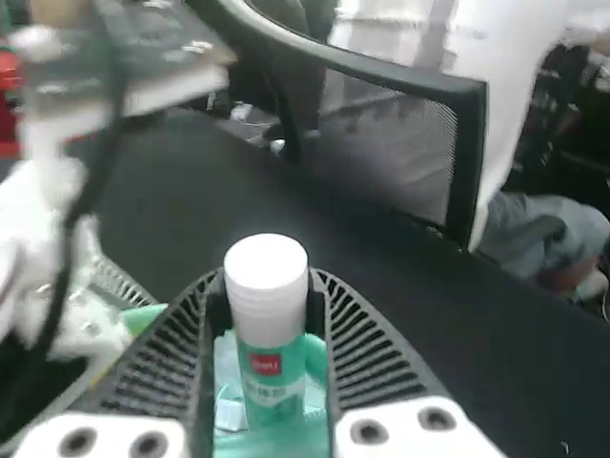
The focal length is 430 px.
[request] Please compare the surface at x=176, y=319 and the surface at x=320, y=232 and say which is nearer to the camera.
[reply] surface at x=176, y=319
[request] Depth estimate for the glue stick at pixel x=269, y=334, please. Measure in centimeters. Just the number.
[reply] 12.0
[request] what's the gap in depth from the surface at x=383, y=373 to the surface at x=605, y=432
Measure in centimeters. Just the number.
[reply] 24.5
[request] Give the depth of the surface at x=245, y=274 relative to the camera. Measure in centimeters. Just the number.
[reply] 11.4
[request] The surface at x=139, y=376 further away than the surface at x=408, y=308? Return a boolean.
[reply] False
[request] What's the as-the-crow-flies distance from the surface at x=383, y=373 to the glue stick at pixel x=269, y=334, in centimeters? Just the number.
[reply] 3.9
